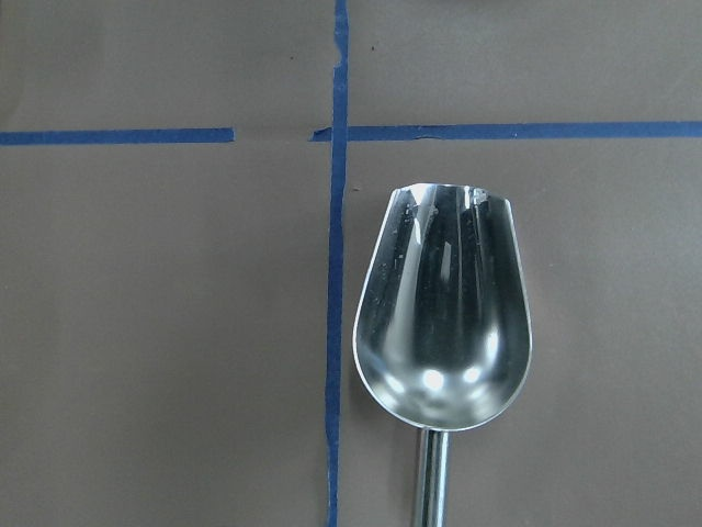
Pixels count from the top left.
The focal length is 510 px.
Say the depth of pixel (436, 206).
a. 31.0 cm
b. 19.9 cm
a.
How far does pixel (436, 206) sit from pixel (126, 221)?
a. 2.1 cm
b. 4.5 cm
c. 21.0 cm
d. 9.7 cm
c.
distance pixel (363, 392) and pixel (308, 451)
a. 3.2 cm
b. 5.3 cm
b.
Work out how far pixel (242, 380) is from the camera's viewpoint.
a. 158.7 cm
b. 73.0 cm
c. 33.6 cm
c.
Depth to pixel (363, 392), please.
a. 20.6 cm
b. 32.8 cm
b.
Tell me the distance from the viewpoint to pixel (438, 461).
a. 18.4 cm
b. 10.7 cm
c. 31.7 cm
d. 54.6 cm
c.
What distance is there between pixel (438, 461) and pixel (292, 139)?
a. 15.2 cm
b. 22.8 cm
b.
